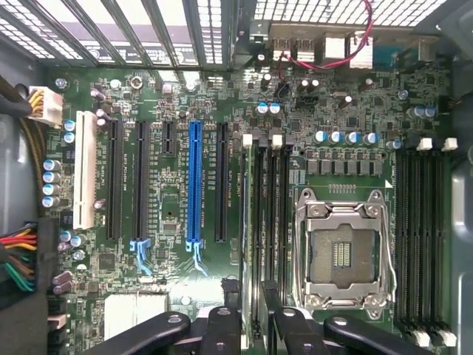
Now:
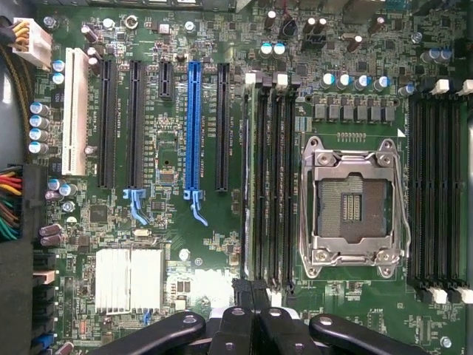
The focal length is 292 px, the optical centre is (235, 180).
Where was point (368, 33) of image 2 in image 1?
[358, 91]
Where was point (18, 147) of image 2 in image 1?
[32, 202]
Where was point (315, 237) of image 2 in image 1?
[307, 284]
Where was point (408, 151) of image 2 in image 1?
[395, 201]
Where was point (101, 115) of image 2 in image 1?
[109, 171]
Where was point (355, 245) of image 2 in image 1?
[344, 290]
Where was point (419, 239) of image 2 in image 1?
[405, 285]
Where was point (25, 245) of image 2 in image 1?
[40, 298]
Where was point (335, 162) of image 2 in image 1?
[327, 213]
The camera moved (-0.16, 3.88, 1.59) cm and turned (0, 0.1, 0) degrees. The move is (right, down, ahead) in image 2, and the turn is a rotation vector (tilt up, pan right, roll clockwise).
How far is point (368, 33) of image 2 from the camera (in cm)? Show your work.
Match in image 1: (358, 91)
Lens distortion: small
Without the rotation = (358, 91) rotated by (0, -0.1, 0) degrees = (357, 91)
Disparity in y = 91 - 33 = 58 px
Pixels from centre = 91 - 180 = -89 px
Depth = (focal length * move down - pixels from centre * move ahead) / disparity = (292 * 3.88 - (-89) * 1.59) / 58 = (1132.96 - (-141.51)) / 58 = 1274.47 / 58 = 22.0 cm
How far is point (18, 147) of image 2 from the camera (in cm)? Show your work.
Match in image 1: (32, 202)
Lens distortion: small
Without the rotation = (32, 202) rotated by (0, -0.1, 0) degrees = (31, 202)
Disparity in y = 202 - 147 = 55 px
Pixels from centre = 202 - 180 = 22 px
Depth = (focal length * move down - pixels from centre * move ahead) / disparity = (292 * 3.88 - 22 * 1.59) / 55 = (1132.96 - 34.98) / 55 = 1097.98 / 55 = 20.0 cm
